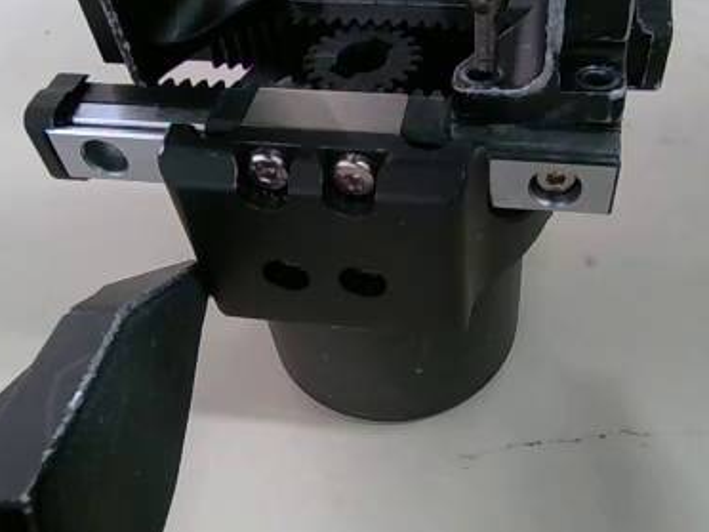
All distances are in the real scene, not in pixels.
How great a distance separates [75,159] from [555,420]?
0.084 m

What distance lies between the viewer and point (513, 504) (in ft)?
0.385

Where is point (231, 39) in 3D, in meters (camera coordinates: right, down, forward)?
(-0.017, -0.031, 0.103)

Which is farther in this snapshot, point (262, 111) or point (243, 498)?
point (243, 498)

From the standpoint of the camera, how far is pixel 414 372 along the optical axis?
116mm

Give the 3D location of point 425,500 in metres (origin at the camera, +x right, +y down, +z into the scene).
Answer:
(0.011, 0.037, 0.120)

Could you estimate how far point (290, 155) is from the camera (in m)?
0.079

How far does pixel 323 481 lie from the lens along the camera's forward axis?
12.5 centimetres

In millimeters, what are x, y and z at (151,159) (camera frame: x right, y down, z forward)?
(-25, -13, 95)

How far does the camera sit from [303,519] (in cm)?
12.1

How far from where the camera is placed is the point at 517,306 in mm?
129

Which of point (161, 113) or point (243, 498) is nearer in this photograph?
point (161, 113)

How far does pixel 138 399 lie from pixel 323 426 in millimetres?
58

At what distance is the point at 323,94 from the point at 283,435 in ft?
0.221

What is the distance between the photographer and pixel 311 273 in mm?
90

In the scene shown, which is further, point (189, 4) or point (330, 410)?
point (330, 410)

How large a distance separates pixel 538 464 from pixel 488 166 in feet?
0.203

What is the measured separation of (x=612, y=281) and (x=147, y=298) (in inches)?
3.65

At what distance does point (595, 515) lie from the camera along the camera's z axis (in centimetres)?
11.4

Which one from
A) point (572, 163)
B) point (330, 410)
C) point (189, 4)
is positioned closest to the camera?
point (572, 163)

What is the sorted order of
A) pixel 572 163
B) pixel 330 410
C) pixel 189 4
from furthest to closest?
1. pixel 330 410
2. pixel 189 4
3. pixel 572 163

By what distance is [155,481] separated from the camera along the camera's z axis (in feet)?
0.268

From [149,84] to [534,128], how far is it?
50 mm
